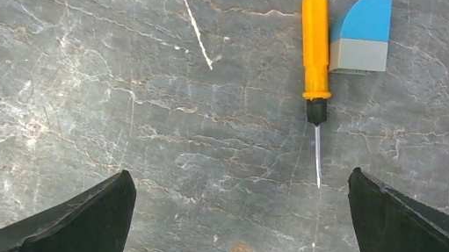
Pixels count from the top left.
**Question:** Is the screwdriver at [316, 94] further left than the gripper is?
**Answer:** no

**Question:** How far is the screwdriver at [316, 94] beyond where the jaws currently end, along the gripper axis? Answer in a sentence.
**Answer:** The along-axis distance from the fingertips to the screwdriver at [316, 94] works out to 10.2 centimetres.

